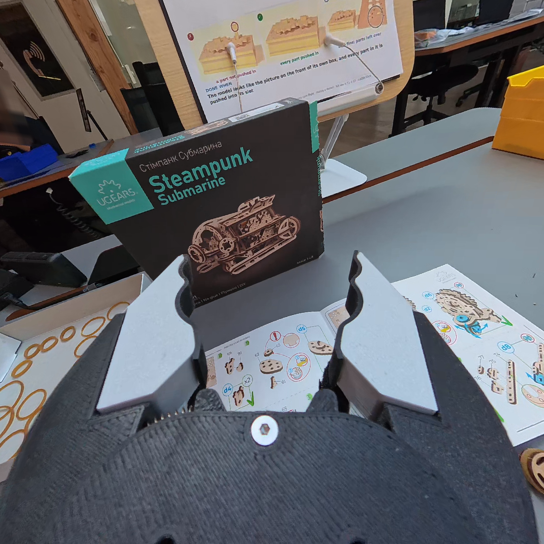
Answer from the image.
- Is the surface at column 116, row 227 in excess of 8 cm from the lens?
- Yes
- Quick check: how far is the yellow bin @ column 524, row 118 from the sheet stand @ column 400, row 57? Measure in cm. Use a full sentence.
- Measured point to point, the yellow bin @ column 524, row 118 and the sheet stand @ column 400, row 57 are 22.4 cm apart.
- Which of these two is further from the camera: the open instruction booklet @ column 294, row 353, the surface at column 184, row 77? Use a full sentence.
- Seen from the camera, of the open instruction booklet @ column 294, row 353 and the surface at column 184, row 77 the further one is the surface at column 184, row 77.
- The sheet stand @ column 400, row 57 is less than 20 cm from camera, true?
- No
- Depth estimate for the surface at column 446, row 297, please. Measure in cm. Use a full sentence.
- The camera is separated from the surface at column 446, row 297 by 22.1 cm.
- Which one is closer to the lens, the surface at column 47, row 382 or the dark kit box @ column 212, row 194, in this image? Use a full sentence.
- Of the two, the surface at column 47, row 382 and the dark kit box @ column 212, row 194, the one nearest the camera is the dark kit box @ column 212, row 194.
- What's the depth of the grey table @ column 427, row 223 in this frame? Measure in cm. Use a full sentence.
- Relative to the camera, the grey table @ column 427, row 223 sits at a depth of 30.5 cm.
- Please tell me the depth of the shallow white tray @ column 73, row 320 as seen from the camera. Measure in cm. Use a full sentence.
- The picture puts the shallow white tray @ column 73, row 320 at a depth of 30.5 cm.
